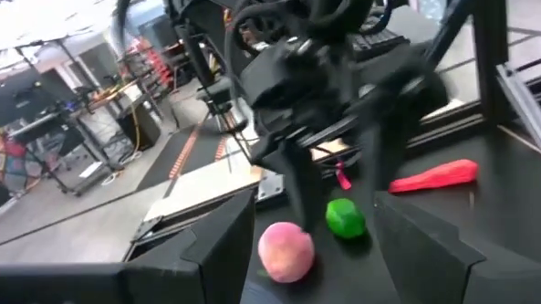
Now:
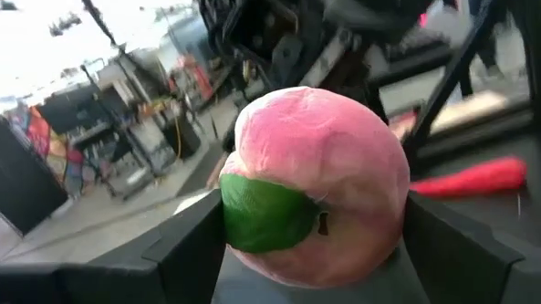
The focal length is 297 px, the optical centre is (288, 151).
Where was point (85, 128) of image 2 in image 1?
[27, 120]
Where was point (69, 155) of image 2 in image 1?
[9, 150]
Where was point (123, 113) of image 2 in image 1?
[71, 102]
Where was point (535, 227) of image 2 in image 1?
[485, 219]
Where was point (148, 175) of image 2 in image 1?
[104, 169]
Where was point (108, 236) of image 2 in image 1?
[62, 235]
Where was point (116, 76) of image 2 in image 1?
[58, 59]
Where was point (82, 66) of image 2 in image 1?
[17, 48]
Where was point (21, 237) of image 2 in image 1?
out of view
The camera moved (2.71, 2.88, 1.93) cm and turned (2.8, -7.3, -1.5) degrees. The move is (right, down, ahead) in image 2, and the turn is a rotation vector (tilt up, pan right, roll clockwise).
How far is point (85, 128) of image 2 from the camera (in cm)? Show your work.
Same point in image 1: (27, 120)
Lens distortion: small
With the camera's turn undone = (27, 120) rotated by (-2.8, 7.3, 1.5) degrees = (89, 131)
Disparity in x = 89 - 85 = 4 px, too small to triangulate
Depth by eye ~ 364.6 cm
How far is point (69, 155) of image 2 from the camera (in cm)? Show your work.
Same point in image 1: (9, 150)
Lens distortion: small
With the camera's turn undone = (9, 150) rotated by (-2.8, 7.3, 1.5) degrees = (73, 158)
Disparity in x = 73 - 69 = 4 px, too small to triangulate
Depth by eye ~ 474.9 cm
